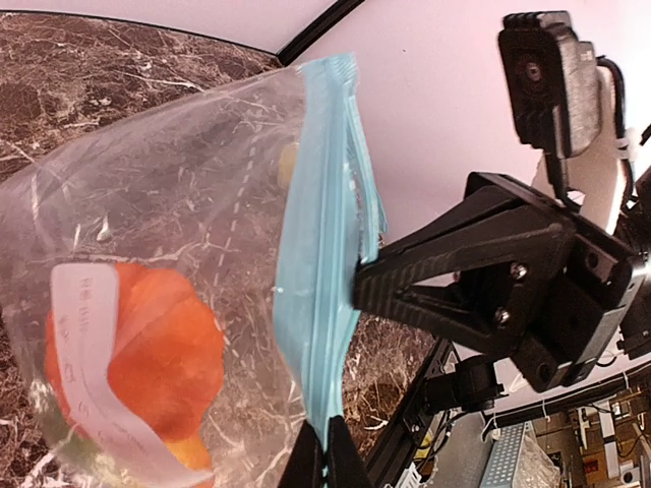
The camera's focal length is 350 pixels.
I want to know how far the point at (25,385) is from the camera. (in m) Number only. 0.177
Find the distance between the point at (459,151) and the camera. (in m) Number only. 0.634
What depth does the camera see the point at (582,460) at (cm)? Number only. 268.1
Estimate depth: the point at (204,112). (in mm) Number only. 434
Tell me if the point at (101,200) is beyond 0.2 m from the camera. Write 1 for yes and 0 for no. 1
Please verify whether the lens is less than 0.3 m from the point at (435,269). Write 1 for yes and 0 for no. 1
